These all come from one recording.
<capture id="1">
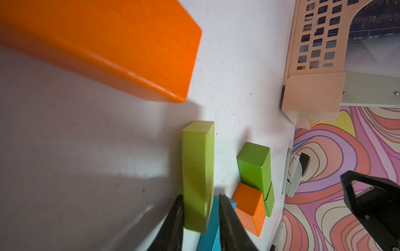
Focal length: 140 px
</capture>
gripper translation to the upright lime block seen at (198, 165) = Left: 2 millimetres / up: 30 millimetres / forward: 1 millimetre.
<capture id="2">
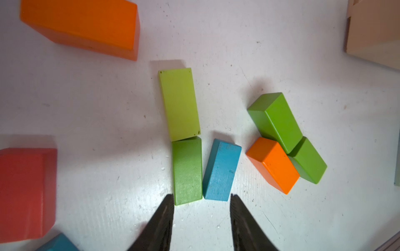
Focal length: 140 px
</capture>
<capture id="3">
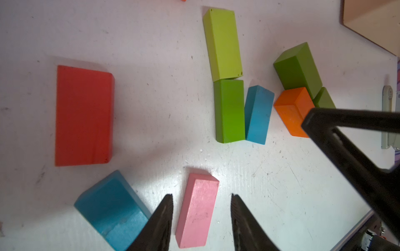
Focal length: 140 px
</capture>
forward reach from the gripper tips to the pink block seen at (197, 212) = 20 millimetres.
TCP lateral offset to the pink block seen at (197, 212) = Left: 3 millimetres.
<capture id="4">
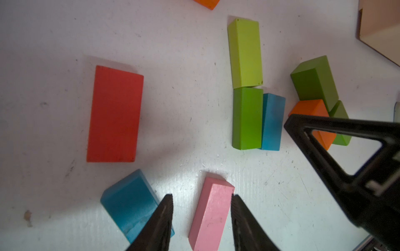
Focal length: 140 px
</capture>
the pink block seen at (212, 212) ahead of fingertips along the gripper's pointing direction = 21 millimetres.
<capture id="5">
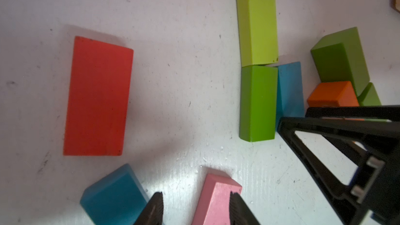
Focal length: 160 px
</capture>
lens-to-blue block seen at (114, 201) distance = 99 millimetres.
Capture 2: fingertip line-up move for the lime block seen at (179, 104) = Left: 19 millimetres / up: 44 millimetres.
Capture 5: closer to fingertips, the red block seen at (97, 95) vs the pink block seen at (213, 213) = The pink block.
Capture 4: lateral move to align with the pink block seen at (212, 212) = Right: 12 millimetres.
